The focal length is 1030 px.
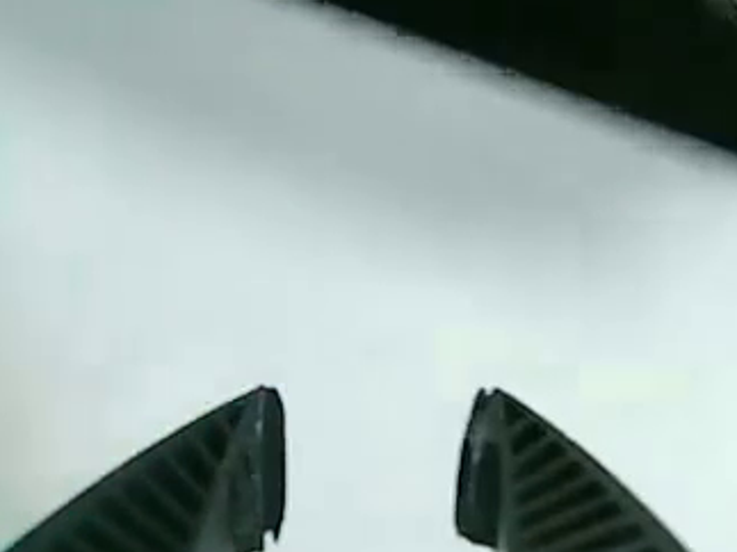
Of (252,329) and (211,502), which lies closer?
(211,502)

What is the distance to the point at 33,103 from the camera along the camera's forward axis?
428 mm

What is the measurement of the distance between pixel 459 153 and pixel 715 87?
16.1cm

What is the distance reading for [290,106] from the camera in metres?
0.451

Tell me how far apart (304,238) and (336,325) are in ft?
0.137

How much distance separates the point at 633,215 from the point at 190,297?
0.195 m

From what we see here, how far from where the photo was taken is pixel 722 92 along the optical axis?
0.527 metres

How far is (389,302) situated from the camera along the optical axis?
0.400 m

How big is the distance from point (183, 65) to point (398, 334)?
162 millimetres

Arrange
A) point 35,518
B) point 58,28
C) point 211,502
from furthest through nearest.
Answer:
point 58,28
point 35,518
point 211,502

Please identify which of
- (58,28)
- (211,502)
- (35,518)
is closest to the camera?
(211,502)

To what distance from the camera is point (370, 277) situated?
1.331ft

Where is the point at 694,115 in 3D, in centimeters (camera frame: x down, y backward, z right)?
(-8.5, -54.5, 17.2)

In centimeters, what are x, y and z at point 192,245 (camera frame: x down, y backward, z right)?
(-1.2, -40.0, -6.9)

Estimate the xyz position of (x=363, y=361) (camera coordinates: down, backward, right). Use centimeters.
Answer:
(3.2, -38.3, -0.2)

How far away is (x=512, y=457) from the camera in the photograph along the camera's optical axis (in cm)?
12.5

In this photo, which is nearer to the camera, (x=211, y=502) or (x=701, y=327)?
(x=211, y=502)

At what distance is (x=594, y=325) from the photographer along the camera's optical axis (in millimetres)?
411

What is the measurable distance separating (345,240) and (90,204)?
0.102 meters

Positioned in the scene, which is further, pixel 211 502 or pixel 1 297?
pixel 1 297

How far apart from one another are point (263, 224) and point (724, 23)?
0.246m

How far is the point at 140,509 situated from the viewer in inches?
3.87

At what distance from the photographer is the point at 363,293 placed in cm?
40.1
